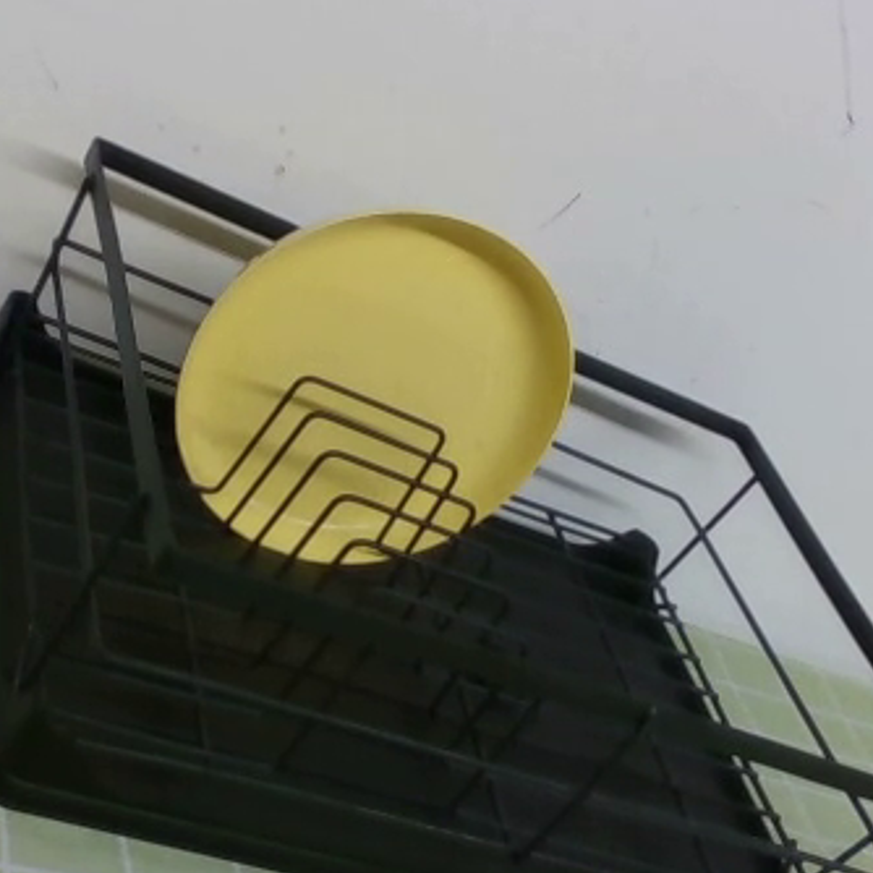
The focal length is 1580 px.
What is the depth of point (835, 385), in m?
0.910
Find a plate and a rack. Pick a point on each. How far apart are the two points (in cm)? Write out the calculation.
Plate: at (375, 382), depth ≈ 75.3 cm
Rack: at (466, 714), depth ≈ 75.7 cm
Difference in the image plane ≈ 16.4 cm
Depth difference = 75.7 - 75.3 = 0.4 cm
Straight-line distance = sqrt(difference in the image plane^2 + depth difference^2) = sqrt(16.4^2 + 0.4^2) = 16.4 cm
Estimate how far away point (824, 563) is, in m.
0.847
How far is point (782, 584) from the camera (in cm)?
101.2
